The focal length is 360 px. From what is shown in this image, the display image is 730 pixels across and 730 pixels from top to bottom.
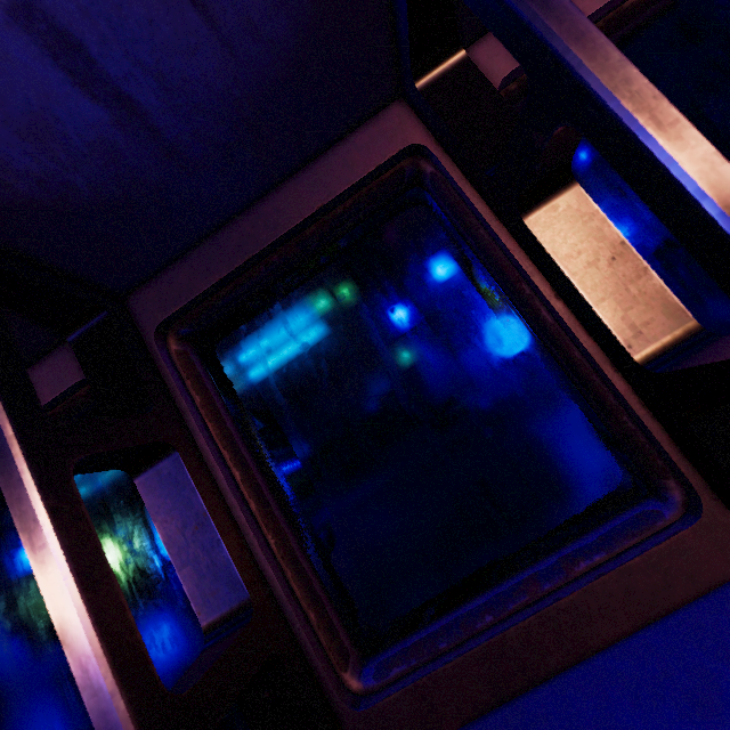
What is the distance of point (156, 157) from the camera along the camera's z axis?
2.79 feet

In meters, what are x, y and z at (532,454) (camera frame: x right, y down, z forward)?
(0.47, 0.25, 1.02)

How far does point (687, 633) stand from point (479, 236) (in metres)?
0.99

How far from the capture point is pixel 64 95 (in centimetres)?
70

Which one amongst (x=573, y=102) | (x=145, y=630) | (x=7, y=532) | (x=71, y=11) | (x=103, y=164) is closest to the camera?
(x=573, y=102)

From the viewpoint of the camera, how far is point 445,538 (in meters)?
1.03

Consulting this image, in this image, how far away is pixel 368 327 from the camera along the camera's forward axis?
1139 mm

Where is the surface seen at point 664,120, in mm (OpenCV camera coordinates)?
(417, -341, 509)

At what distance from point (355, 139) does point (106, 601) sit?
1180 millimetres

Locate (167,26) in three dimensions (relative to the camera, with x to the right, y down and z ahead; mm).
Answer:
(-374, -640, 690)

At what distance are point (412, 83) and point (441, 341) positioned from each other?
2.22ft

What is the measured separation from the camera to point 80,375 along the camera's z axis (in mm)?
1093

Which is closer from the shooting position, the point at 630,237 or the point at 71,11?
the point at 71,11

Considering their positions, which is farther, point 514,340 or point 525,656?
point 514,340

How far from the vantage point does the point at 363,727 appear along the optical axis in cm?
85

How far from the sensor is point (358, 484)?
1093 millimetres

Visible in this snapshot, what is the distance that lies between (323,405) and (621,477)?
848mm

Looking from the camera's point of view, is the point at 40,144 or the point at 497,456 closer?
the point at 40,144

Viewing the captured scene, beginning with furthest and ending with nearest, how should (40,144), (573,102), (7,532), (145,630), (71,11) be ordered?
(7,532) → (145,630) → (40,144) → (71,11) → (573,102)

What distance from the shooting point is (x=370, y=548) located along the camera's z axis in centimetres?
107

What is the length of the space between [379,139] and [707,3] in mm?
1058

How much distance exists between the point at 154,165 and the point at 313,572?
115 centimetres

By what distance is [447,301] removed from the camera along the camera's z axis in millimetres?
1105
